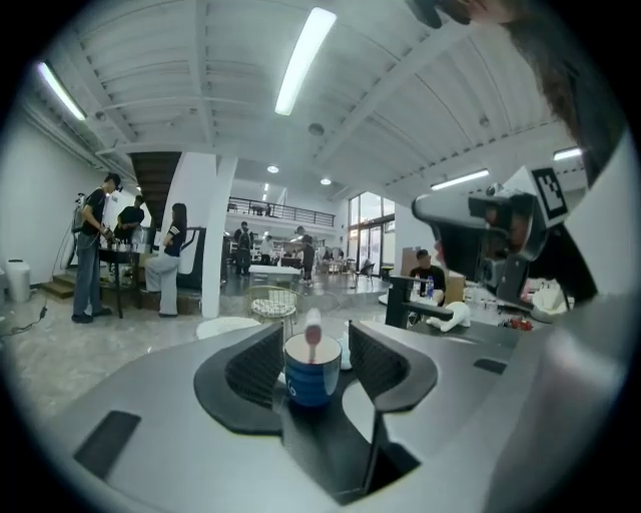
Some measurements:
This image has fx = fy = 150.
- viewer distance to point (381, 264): 6.02 m.
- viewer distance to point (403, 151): 2.10 m.
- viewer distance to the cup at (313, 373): 0.15 m.
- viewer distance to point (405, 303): 0.31 m.
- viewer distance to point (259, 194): 6.66 m.
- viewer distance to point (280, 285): 2.15 m.
